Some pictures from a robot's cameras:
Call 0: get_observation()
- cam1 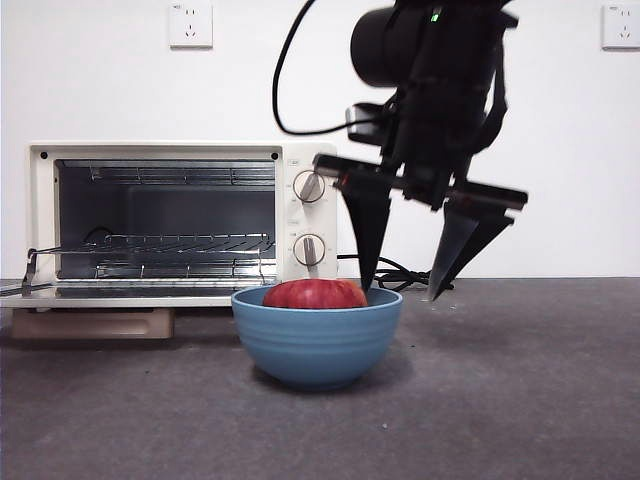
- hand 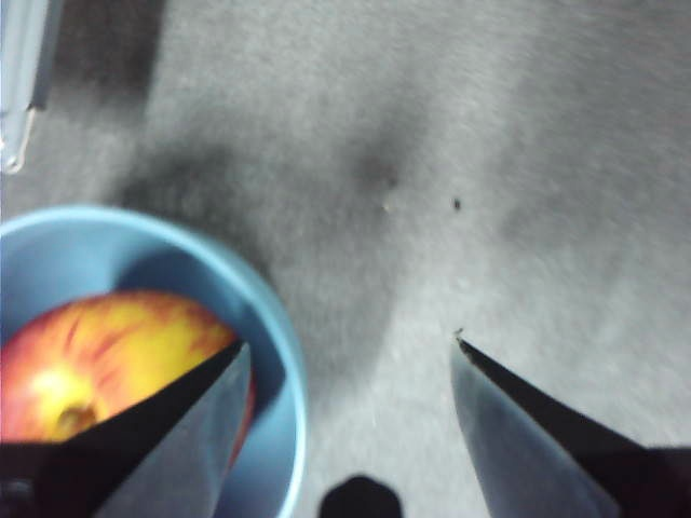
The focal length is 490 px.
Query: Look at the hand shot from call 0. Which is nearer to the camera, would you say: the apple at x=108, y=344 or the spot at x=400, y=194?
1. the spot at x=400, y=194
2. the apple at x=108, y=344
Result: 2. the apple at x=108, y=344
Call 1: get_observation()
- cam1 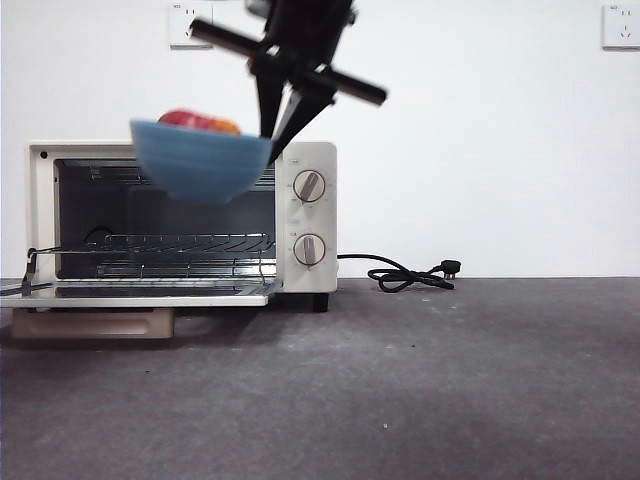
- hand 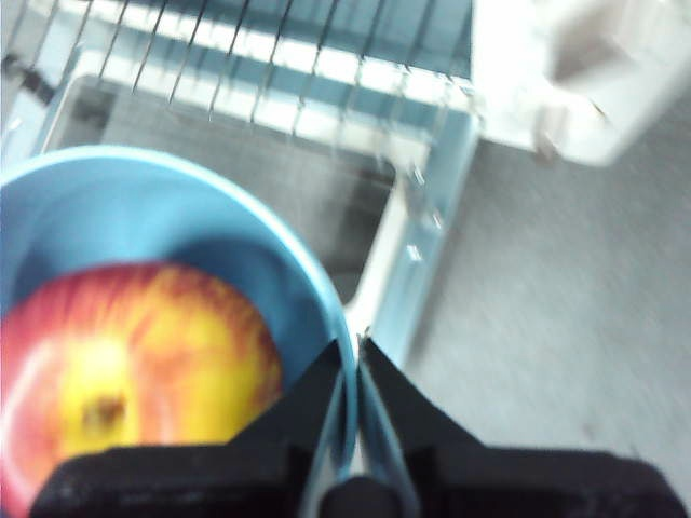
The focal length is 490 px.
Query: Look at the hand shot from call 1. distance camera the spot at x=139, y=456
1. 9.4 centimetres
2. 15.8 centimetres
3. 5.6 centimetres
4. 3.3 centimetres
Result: 3. 5.6 centimetres
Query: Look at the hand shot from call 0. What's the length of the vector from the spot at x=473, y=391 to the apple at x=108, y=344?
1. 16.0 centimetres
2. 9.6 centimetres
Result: 2. 9.6 centimetres
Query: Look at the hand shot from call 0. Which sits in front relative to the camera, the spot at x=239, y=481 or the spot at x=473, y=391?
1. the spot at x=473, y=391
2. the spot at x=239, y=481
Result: 1. the spot at x=473, y=391
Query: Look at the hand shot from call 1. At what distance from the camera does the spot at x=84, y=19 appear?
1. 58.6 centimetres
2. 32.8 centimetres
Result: 2. 32.8 centimetres
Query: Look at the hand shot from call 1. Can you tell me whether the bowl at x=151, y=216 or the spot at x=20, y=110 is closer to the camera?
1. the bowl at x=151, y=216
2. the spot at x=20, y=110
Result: 1. the bowl at x=151, y=216
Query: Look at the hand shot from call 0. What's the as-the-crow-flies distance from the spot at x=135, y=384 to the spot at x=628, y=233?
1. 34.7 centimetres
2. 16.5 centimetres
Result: 2. 16.5 centimetres
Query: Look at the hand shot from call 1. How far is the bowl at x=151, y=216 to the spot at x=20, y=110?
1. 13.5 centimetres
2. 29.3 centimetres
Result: 2. 29.3 centimetres
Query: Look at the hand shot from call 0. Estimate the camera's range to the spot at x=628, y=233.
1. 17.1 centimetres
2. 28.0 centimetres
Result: 1. 17.1 centimetres
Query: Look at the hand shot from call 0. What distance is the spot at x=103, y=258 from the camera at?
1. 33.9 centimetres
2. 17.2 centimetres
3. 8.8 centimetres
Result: 2. 17.2 centimetres
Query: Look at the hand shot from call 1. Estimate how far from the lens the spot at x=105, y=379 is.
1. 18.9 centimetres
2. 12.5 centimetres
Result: 2. 12.5 centimetres
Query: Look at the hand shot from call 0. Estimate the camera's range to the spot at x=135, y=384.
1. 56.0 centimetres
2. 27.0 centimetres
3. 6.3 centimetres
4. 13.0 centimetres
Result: 4. 13.0 centimetres
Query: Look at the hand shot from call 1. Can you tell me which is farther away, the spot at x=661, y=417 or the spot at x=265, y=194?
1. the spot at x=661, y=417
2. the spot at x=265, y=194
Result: 2. the spot at x=265, y=194
